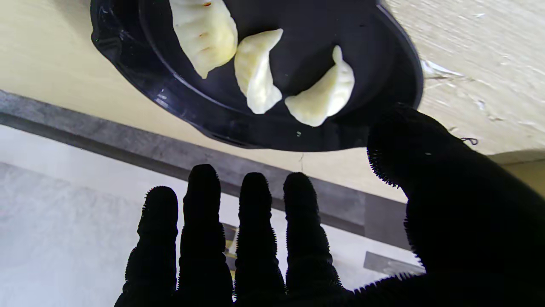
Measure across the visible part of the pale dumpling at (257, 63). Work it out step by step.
Physical span ≈ 5.9 cm
Edges: (257, 113), (258, 33)
Span in the image = √((258 − 257)² + (113 − 33)²) = 80 px
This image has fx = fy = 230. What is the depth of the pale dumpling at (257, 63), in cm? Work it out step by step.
Depth = focal length × physical span ÷ span in the image = 230 × 5.9 ÷ 80 = 17.0 cm
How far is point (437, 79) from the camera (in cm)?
16.2
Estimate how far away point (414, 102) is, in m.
0.135
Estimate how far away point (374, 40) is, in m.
0.141
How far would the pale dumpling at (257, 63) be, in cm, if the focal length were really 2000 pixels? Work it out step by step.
Depth = focal length × physical span ÷ span in the image = 2000 × 5.9 ÷ 80 = 147.5 cm
